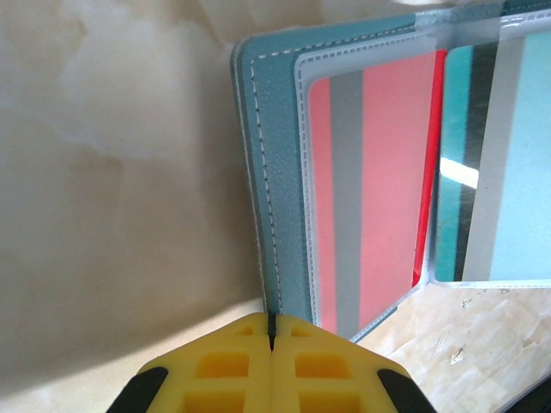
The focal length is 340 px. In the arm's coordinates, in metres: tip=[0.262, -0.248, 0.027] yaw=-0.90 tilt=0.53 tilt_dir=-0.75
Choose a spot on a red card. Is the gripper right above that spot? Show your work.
Red card: at (387, 172)
Going straight down, the gripper lands at: (249, 304)
Gap right in the image ≈ 0.036 m
Gap up in the image ≈ 0.042 m
Image right, in the arm's axes = (cos(yaw), sin(yaw)) = (cos(-0.90), sin(-0.90)) = (0.622, -0.783)
Image up, in the arm's axes = (-sin(yaw), cos(yaw)) = (0.783, 0.622)
Move = gap right * image right + gap up * image up = 0.036 * (0.622, -0.783) + 0.042 * (0.783, 0.622) = (0.055, -0.002) m
New position = tip + move = (0.262, -0.248) + (0.055, -0.002) = (0.317, -0.250) m
Distance to move = sqrt(0.055^2 + (-0.002)^2) = 0.055 m
Lined up (within 0.02 m)? 0.055 >= 0.02, so no
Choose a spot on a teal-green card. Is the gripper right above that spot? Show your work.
Teal-green card: at (516, 172)
Going straight down, the gripper lands at: (249, 304)
Gap right in the image ≈ 0.077 m
Gap up in the image ≈ 0.040 m
Image right, in the arm's axes = (cos(yaw), sin(yaw)) = (cos(-0.90), sin(-0.90)) = (0.622, -0.783)
Image up, in the arm's axes = (-sin(yaw), cos(yaw)) = (0.783, 0.622)
Move = gap right * image right + gap up * image up = 0.077 * (0.622, -0.783) + 0.040 * (0.783, 0.622) = (0.079, -0.035) m
New position = tip + move = (0.262, -0.248) + (0.079, -0.035) = (0.341, -0.283) m
Distance to move = sqrt(0.079^2 + (-0.035)^2) = 0.086 m
Lined up (within 0.02 m)? 0.086 >= 0.02, so no
